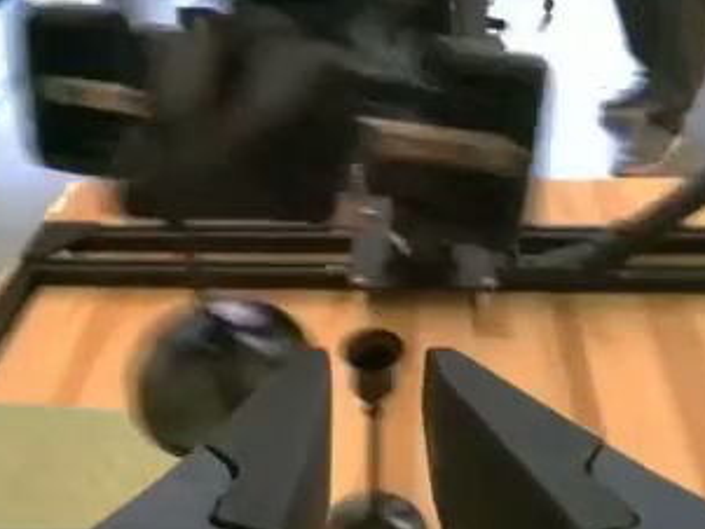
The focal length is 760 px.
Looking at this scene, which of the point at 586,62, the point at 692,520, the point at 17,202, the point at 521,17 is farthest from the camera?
the point at 521,17

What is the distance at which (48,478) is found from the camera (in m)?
0.370

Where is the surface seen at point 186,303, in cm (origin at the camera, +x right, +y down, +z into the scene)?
(-15.5, 3.6, 69.9)

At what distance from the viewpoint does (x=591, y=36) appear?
3.394m

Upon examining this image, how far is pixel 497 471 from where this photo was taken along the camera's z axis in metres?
0.076

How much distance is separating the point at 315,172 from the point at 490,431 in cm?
18.2

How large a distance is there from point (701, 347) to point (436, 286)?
220 millimetres

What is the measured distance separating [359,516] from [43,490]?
0.674 ft

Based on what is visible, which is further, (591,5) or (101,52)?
(591,5)

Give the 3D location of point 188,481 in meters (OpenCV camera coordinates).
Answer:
(-0.015, 0.019, 0.067)

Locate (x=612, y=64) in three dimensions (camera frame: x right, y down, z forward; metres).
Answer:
(1.054, -0.816, 3.133)

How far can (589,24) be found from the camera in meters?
3.494

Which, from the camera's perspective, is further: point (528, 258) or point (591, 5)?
point (591, 5)

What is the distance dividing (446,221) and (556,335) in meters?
0.415

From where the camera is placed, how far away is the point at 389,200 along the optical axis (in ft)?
0.862

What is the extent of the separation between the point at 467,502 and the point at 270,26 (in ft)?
0.665

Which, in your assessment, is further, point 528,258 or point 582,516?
point 528,258

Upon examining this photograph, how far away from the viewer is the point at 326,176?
0.830 ft

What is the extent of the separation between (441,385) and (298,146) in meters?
0.163

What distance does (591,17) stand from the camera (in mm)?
3568

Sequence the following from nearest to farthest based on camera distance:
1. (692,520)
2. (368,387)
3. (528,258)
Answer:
(692,520), (368,387), (528,258)

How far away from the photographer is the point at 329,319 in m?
0.670

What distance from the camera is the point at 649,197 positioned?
2.579 feet
